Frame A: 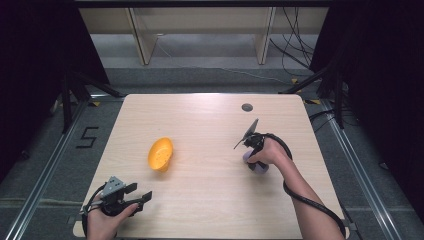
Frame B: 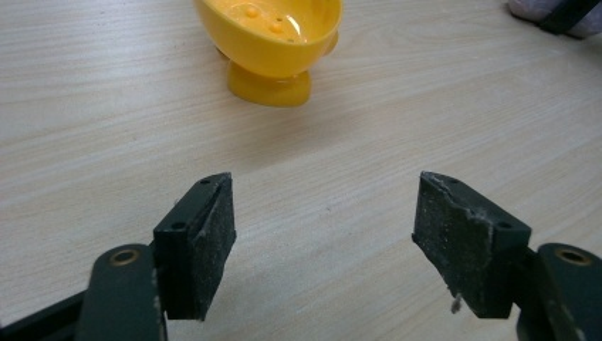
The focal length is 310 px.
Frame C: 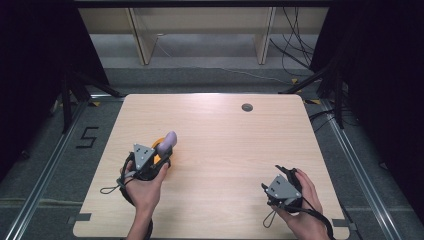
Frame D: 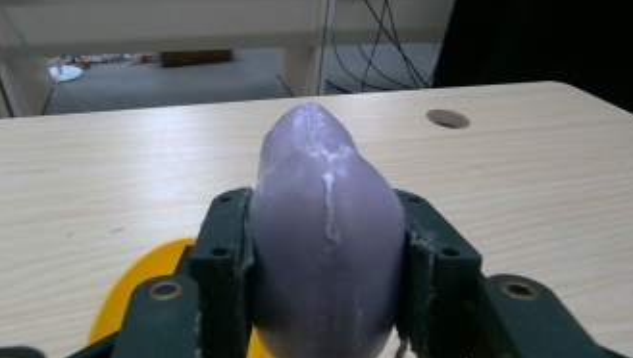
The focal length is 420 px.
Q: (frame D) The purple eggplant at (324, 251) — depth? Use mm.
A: about 74 mm
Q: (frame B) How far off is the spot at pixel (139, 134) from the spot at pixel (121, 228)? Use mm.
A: about 51 mm
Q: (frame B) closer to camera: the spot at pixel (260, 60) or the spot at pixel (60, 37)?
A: the spot at pixel (260, 60)
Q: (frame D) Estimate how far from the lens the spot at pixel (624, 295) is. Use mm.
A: about 298 mm
